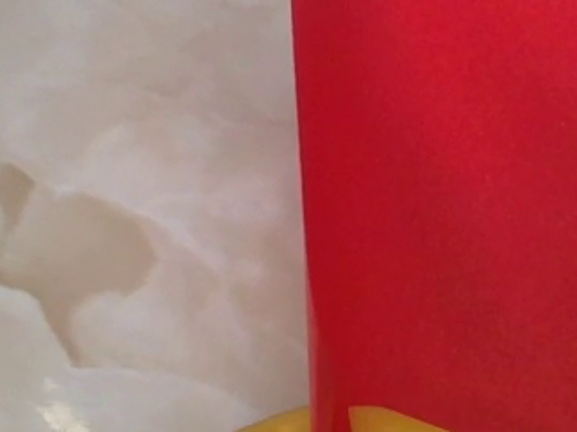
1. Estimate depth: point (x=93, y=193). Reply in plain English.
The z-distance from the camera to point (x=93, y=193) is 0.144 m.
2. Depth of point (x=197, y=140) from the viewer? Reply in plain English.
Point (x=197, y=140) lies at roughly 0.150 m from the camera.
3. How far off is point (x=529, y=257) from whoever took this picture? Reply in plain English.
Along the camera's viewing axis, point (x=529, y=257) is 0.140 m out.
